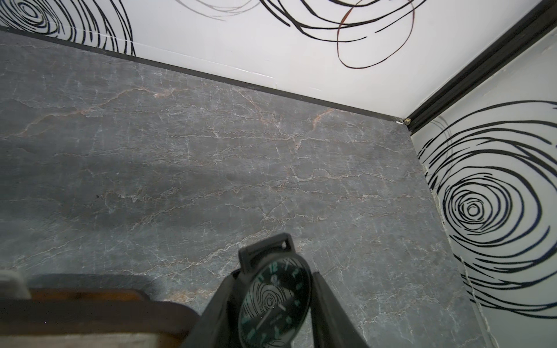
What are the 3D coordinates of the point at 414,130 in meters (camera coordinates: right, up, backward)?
(0.350, 0.098, -0.478)

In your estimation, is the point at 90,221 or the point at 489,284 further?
the point at 489,284

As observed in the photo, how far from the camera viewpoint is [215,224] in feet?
0.828

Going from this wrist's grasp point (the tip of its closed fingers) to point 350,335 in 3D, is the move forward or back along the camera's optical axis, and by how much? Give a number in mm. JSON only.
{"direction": "back", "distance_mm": 35}

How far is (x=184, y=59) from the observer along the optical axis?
14.47 inches

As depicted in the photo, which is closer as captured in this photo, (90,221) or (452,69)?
(90,221)

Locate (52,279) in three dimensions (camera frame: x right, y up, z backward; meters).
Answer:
(-0.218, -0.098, -0.192)

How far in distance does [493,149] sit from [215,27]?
517mm

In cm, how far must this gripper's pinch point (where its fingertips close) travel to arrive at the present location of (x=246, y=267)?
2.6

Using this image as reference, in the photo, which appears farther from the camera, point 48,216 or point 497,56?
point 497,56

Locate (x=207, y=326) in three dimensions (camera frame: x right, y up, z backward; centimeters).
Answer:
(-2.1, -4.7, -6.4)

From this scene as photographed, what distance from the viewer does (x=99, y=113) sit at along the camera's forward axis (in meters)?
0.278

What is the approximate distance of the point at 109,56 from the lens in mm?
326

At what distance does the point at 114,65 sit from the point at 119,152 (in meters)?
0.160

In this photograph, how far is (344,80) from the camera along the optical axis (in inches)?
15.80

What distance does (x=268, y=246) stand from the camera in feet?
0.274

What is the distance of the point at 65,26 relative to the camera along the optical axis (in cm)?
32.6

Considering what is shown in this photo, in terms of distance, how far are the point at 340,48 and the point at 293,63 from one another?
0.283ft

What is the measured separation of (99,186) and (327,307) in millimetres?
287

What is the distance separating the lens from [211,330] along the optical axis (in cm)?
6.2

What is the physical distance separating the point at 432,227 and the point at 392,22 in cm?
32.7

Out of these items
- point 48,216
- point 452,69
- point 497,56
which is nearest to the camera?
point 48,216

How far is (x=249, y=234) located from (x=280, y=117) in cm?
20.6

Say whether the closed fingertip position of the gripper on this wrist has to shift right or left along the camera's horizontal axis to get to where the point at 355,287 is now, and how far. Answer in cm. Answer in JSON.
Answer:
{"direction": "right", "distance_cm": 11.0}

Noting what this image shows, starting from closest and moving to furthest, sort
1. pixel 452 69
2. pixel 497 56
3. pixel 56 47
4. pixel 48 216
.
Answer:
pixel 48 216 < pixel 56 47 < pixel 497 56 < pixel 452 69

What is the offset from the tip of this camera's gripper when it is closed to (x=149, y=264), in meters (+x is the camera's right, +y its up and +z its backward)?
(-0.138, -0.044, -0.122)

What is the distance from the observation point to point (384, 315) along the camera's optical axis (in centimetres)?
25.6
